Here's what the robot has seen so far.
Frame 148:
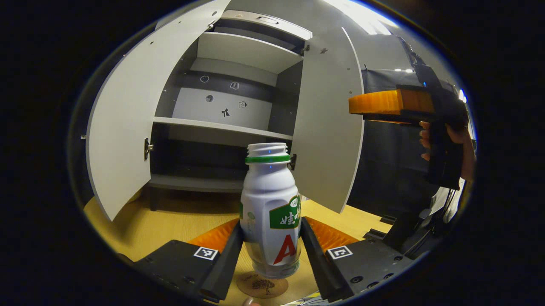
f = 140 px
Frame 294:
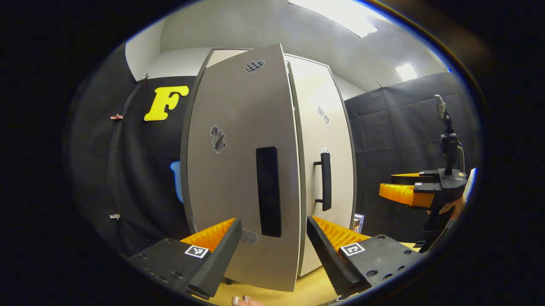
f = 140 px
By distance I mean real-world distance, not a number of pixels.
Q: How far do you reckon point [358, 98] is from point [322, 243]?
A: Roughly 1484 mm.
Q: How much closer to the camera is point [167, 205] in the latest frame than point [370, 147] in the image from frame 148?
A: 258 mm.
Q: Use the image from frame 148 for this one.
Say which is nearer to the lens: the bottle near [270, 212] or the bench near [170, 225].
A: The bottle.
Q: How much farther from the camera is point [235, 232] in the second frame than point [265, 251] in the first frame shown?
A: 27 mm.
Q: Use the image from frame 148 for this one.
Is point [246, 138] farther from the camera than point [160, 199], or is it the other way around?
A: Point [246, 138].
